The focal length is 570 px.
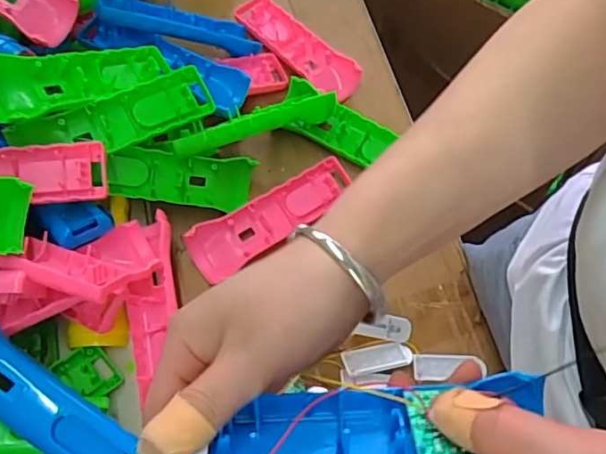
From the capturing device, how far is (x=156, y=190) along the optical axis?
1.534ft

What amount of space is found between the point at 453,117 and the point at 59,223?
289mm

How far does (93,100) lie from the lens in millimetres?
429

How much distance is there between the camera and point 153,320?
0.435 meters

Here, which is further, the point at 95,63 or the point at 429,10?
the point at 429,10

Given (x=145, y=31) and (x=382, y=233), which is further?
(x=145, y=31)

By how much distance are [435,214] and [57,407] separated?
0.272 meters

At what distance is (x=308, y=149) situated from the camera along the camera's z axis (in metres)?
0.544

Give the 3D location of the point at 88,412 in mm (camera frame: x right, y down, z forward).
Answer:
(-143, 124, 376)

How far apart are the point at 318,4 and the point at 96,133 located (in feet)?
1.020

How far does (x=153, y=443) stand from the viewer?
0.208 m

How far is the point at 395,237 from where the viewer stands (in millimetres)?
263

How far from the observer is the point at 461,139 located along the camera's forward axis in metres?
0.268

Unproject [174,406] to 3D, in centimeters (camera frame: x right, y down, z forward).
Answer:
(-5.0, 6.9, 21.8)

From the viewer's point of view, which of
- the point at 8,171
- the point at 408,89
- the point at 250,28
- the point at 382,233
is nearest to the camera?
the point at 382,233

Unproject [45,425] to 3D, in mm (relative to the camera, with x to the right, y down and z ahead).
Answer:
(-166, 128, 362)

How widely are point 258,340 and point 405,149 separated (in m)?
0.114

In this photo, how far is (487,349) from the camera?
46.9 centimetres

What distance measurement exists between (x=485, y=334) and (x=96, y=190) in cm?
32.8

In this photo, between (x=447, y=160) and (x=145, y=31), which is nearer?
(x=447, y=160)

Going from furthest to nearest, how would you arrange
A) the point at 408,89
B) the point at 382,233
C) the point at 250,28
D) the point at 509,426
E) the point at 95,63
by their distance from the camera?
the point at 408,89
the point at 250,28
the point at 95,63
the point at 382,233
the point at 509,426

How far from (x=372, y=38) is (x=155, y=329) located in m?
0.375

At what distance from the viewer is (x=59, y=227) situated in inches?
16.24
